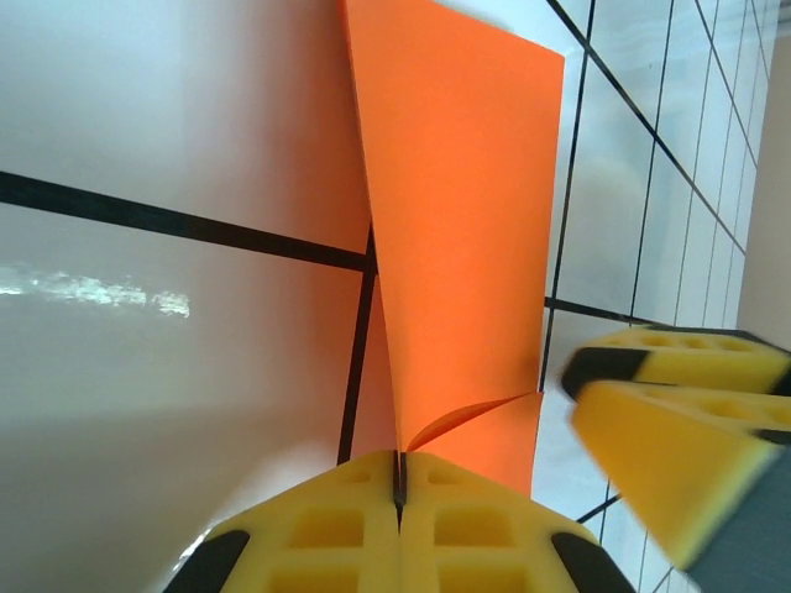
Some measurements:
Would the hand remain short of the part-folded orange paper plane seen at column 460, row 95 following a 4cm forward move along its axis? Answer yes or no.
Yes
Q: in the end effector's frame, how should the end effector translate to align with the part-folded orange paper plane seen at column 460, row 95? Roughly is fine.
1cm right, then 6cm up
